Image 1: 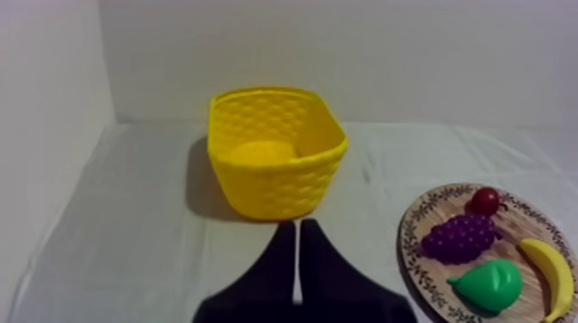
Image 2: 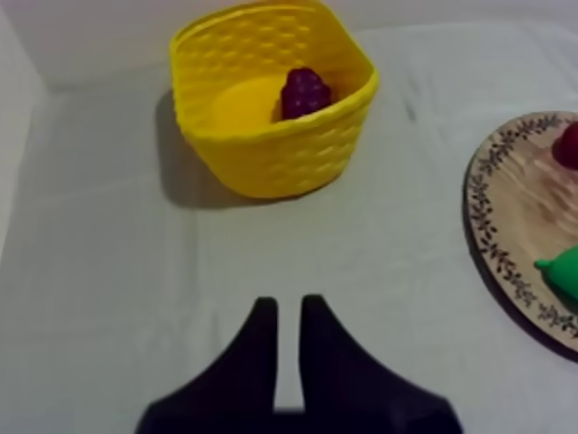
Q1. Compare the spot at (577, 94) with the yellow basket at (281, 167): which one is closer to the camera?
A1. the yellow basket at (281, 167)

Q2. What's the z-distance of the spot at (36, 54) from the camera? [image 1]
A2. 37.3 cm

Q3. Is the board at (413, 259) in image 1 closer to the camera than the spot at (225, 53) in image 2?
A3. yep

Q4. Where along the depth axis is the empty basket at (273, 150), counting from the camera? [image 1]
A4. 62.2 cm

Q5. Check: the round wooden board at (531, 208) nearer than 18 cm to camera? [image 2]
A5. nope

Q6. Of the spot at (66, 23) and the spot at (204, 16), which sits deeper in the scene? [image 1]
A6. the spot at (204, 16)

